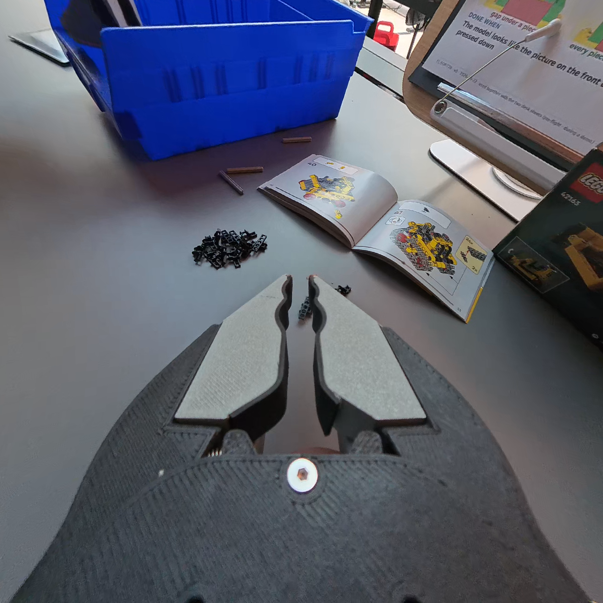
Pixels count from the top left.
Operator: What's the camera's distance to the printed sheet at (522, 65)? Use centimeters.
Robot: 23.0 cm
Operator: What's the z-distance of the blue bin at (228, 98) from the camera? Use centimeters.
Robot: 26.0 cm
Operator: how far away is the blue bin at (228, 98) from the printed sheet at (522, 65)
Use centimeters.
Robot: 27.7 cm
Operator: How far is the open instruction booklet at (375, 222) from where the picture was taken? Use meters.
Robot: 0.262 m
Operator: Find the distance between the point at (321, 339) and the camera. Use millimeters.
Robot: 89 mm
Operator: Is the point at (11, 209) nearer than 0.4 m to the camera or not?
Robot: yes
